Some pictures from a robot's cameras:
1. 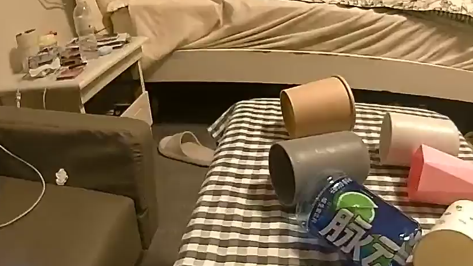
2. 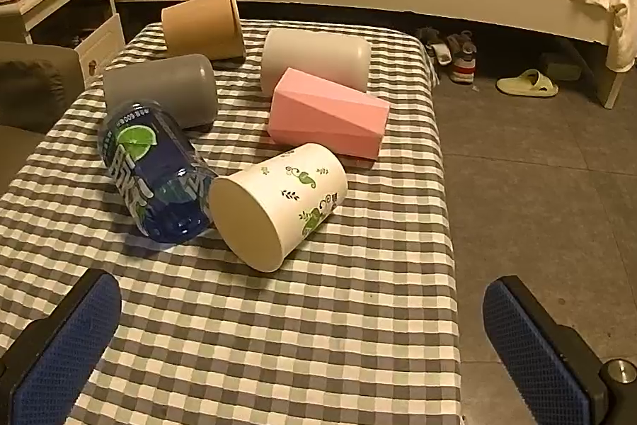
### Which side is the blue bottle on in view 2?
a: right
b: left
b

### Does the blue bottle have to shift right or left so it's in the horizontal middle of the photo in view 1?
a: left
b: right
a

